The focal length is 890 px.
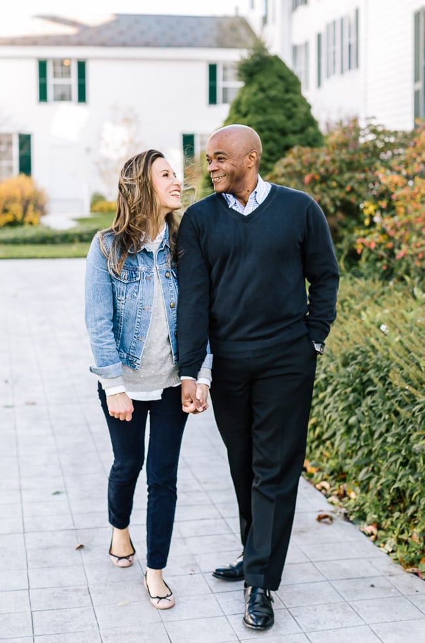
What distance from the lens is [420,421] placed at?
13.3 ft

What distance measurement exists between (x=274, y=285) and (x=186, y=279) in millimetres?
348

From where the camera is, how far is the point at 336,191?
847 centimetres

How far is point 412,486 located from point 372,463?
49cm

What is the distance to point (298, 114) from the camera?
35.7 ft

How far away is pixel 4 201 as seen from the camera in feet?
74.3

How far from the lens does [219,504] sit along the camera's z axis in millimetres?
4938

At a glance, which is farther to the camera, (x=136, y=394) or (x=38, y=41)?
(x=38, y=41)

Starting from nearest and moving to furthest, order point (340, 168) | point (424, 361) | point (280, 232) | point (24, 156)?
point (280, 232) → point (424, 361) → point (340, 168) → point (24, 156)

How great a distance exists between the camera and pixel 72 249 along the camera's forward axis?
1808 cm

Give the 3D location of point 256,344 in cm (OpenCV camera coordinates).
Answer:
(17, 9, 349)

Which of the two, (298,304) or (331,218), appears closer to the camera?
(298,304)

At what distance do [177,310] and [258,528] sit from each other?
945 millimetres

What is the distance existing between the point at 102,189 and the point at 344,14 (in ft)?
38.7

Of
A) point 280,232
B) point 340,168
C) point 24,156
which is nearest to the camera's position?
point 280,232

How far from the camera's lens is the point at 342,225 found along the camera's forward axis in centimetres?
886

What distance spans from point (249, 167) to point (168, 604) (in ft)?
5.94

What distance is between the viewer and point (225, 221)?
11.4 feet

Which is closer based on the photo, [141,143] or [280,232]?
[280,232]

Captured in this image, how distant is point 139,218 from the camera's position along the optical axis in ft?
11.6

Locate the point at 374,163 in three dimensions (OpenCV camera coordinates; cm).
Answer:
(161, -156, 878)

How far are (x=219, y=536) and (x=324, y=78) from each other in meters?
18.2

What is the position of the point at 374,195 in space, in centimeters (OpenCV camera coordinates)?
(158, -122, 864)
